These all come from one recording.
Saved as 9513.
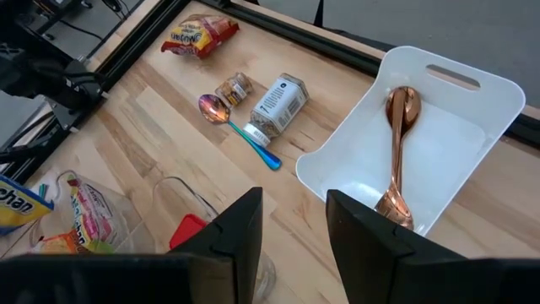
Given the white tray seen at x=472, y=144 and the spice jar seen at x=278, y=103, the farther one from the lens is the spice jar.
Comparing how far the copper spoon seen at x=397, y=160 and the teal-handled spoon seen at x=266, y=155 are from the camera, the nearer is the copper spoon.
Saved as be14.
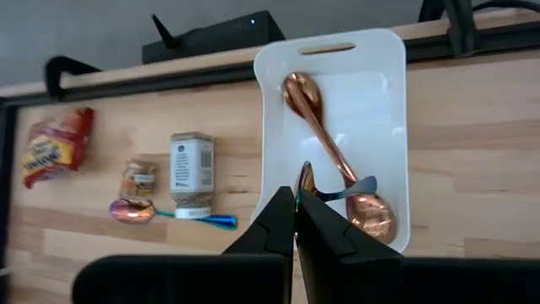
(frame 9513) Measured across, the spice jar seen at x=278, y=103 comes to 5.5 cm.
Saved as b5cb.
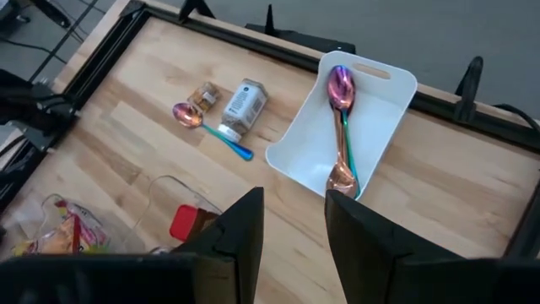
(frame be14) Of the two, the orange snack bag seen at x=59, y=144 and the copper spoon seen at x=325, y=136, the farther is the orange snack bag.
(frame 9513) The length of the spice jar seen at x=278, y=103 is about 10.9 cm.
